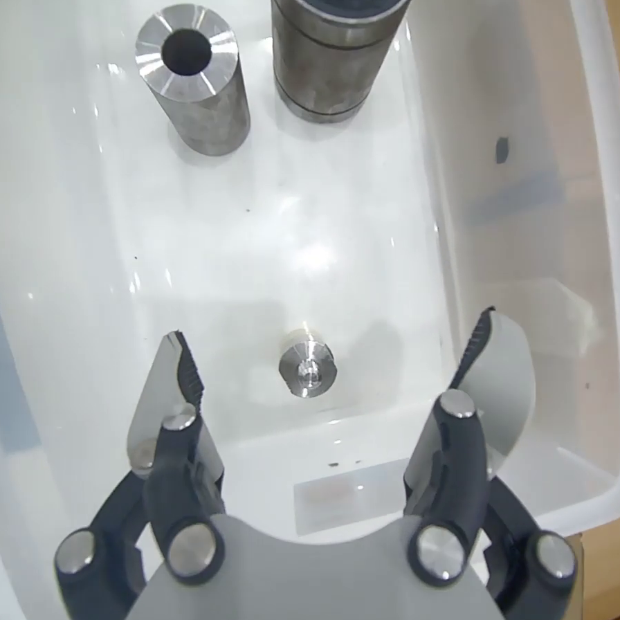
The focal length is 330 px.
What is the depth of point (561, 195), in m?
0.106
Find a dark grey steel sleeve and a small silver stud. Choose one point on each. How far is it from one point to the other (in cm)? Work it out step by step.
Dark grey steel sleeve: at (342, 41), depth ≈ 11.0 cm
Small silver stud: at (308, 374), depth ≈ 17.2 cm
Gap in the image plane ≈ 12.5 cm
Depth gap = 17.2 − 11.0 = 6.2 cm
Total distance = √(gap in the image plane² + depth gap²) = √(12.5² + 6.2²) = 14.0 cm
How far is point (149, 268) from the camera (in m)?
0.168
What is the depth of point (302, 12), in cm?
10.3
